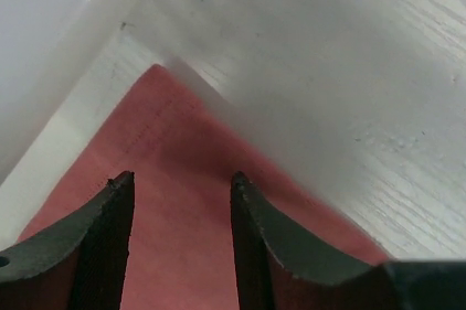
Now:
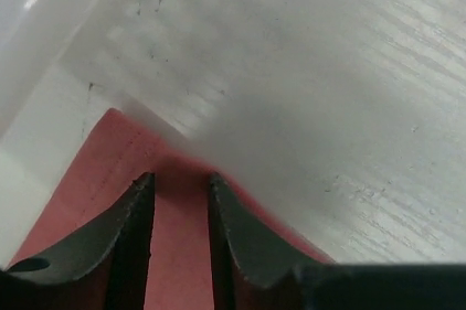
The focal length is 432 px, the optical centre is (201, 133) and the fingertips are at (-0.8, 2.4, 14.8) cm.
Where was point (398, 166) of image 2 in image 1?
[432, 118]
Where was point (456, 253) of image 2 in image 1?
out of view
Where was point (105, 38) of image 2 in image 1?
out of view
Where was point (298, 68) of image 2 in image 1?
[340, 18]
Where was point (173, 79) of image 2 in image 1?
[218, 36]
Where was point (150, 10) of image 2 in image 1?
out of view
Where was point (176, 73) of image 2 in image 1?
[221, 29]
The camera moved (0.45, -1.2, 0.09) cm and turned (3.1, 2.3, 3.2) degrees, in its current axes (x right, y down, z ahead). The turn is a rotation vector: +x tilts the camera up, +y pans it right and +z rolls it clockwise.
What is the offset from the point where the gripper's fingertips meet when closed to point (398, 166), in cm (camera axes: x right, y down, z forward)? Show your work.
In image 1: (432, 118)
Lens distortion: small
Corrected for the turn = (432, 118) rotated by (-3.1, -2.3, -3.2) degrees = (409, 129)
Disparity in y = 129 - 166 = -37 px
Pixels from centre = 129 - 133 = -4 px
Depth = (focal length * move down - pixels from centre * move ahead) / disparity = (432 * (-1.2) - (-4) * 0.09) / (-37) = (-518.4 - (-0.36)) / (-37) = -518.04 / (-37) = 14.0 cm
Right of the camera = (x - centre x) * depth / focal length = (398 - 201) * 14.0 / 432 = 6.4 cm
Down from the camera = (y - centre y) * depth / focal length = (166 - 133) * 14.0 / 432 = 1.1 cm
Offset = (right, down, depth) - fingertips = (6.4, 1.1, 14.0) - (-0.8, 2.4, 14.8) = (7.2, -1.3, -0.8) cm
Between the fingers? no
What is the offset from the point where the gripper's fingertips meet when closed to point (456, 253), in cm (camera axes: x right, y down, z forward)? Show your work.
In image 1: out of view, so can't triangulate
Depth by eye ~ 13.3 cm
Right of the camera = (x - centre x) * depth / focal length = (456 - 201) * 13.3 / 432 = 7.9 cm
Down from the camera = (y - centre y) * depth / focal length = (253 - 133) * 13.3 / 432 = 3.7 cm
Offset = (right, down, depth) - fingertips = (7.9, 3.7, 13.3) - (-0.8, 2.4, 14.8) = (8.7, 1.3, -1.5) cm
Between the fingers? no
